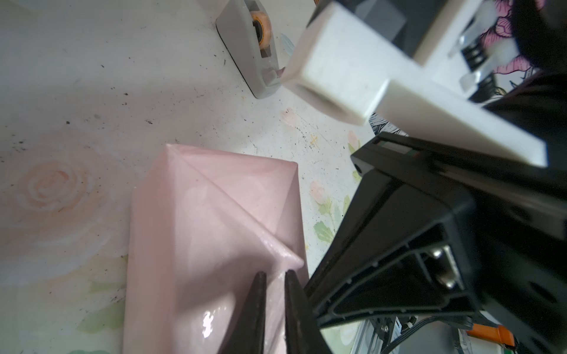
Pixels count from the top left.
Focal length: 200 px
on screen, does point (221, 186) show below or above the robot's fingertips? Above.
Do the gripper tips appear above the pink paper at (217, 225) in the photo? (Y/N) N.
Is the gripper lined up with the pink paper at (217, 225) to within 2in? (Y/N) Y.
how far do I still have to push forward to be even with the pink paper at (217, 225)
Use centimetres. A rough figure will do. 1
